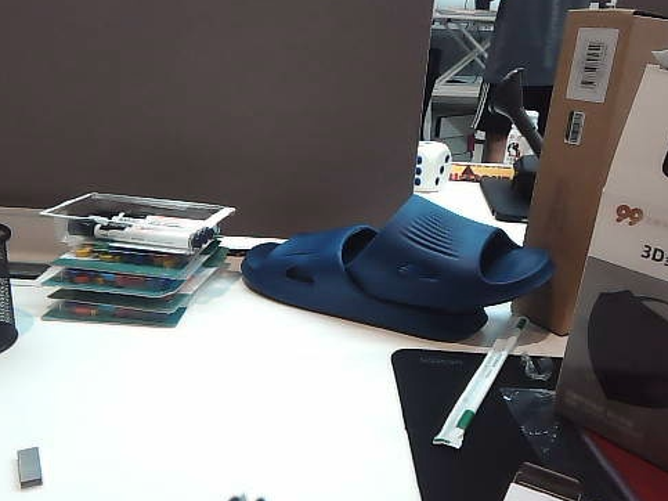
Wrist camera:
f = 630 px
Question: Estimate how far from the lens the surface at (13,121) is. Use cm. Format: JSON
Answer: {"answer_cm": 74}

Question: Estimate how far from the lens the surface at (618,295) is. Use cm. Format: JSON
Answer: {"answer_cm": 42}

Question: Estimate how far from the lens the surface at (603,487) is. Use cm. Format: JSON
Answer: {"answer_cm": 40}

